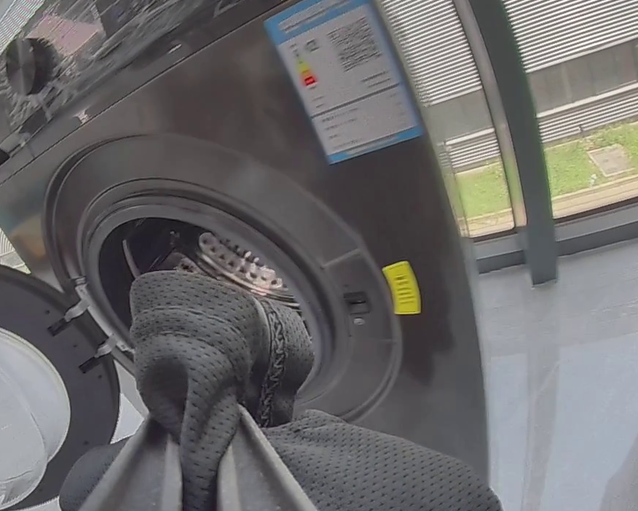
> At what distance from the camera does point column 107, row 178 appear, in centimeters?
33.4 centimeters
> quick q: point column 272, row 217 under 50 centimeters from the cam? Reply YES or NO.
YES
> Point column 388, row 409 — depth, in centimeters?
42.6 centimeters
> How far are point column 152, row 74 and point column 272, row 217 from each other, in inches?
6.1 inches
